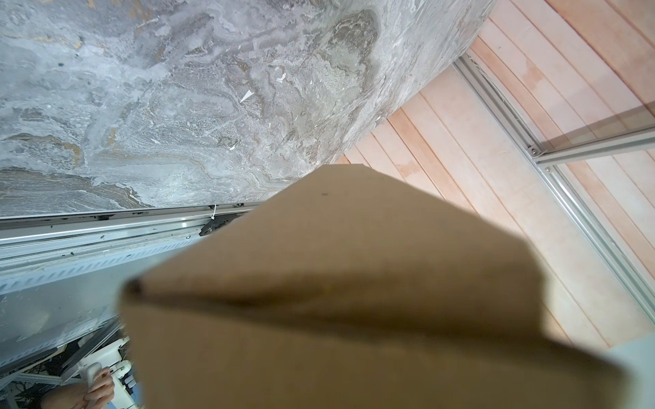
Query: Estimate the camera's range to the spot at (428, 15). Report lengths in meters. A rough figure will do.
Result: Roughly 0.38 meters
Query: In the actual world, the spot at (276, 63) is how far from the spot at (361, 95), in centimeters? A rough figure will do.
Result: Roughly 26 centimeters
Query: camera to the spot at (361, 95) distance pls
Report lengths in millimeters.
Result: Roughly 475 millimeters
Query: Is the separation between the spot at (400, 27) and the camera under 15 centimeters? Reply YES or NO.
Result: NO
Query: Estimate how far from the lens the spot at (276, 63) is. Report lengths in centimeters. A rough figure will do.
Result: Roughly 26 centimeters
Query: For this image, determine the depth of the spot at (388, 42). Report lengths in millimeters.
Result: Roughly 371 millimeters
